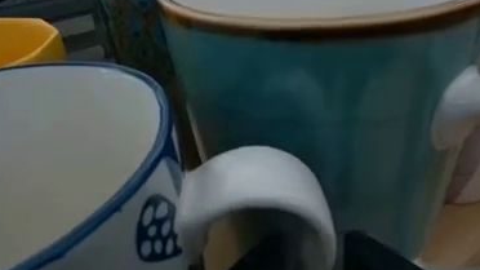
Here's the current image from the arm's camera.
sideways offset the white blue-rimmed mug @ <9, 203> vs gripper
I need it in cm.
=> 9.9 centimetres to the left.
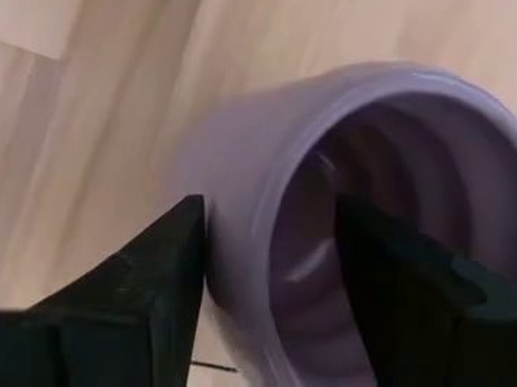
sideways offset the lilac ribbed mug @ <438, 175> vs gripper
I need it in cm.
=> 4.9 centimetres to the right.
